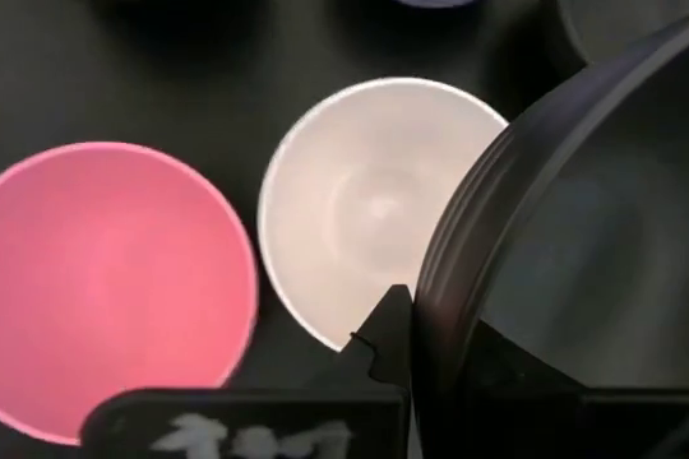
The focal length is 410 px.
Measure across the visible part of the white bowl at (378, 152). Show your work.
True size ≈ 13.9 cm
Edge pixels: (292, 313), (423, 80)
Size in the image = √((423 − 292)² + (313 − 80)²) = 267 px
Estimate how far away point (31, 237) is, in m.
0.220
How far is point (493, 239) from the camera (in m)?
0.066
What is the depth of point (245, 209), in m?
0.274
